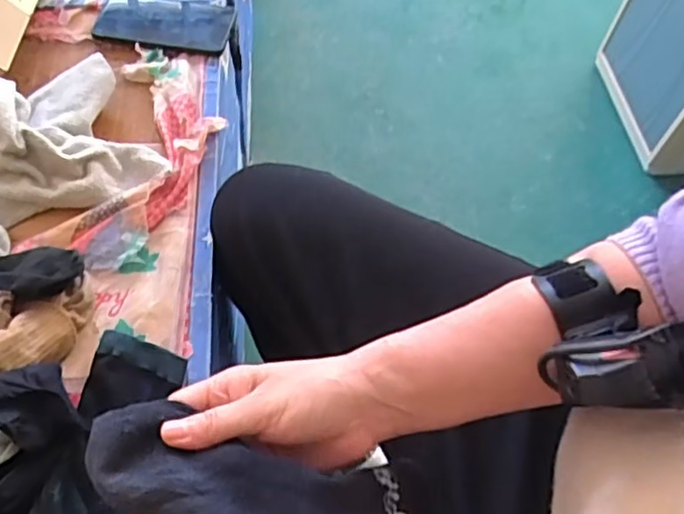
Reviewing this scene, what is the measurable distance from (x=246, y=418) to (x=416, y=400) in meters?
0.099

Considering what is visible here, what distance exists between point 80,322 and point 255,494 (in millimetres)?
276

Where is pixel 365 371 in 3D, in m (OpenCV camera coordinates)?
(0.011, 0.065, 0.386)

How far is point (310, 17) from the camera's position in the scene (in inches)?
59.24

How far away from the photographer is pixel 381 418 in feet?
1.270

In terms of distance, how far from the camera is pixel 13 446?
1.441 ft

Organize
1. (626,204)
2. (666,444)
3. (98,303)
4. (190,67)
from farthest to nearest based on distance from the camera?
(626,204) > (190,67) > (98,303) > (666,444)

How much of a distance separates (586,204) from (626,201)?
7.9cm

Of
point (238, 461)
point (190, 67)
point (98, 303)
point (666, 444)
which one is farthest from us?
point (190, 67)

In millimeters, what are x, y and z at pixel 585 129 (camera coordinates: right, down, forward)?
(496, -272, 1419)

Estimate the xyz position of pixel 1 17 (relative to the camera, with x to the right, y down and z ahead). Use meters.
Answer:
(-0.382, -0.268, 0.655)

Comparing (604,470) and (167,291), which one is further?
(167,291)

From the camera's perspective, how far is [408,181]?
1330 millimetres

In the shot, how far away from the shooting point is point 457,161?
1330 millimetres

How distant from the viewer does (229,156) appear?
77.0 cm

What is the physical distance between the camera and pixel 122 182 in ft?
2.010

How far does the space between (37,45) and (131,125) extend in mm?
194

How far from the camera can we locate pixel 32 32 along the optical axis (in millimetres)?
719

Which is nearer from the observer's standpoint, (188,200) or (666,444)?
(666,444)

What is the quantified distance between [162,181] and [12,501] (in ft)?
0.970

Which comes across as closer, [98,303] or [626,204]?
[98,303]

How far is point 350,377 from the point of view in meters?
0.383

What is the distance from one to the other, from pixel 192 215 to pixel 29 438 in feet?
0.813
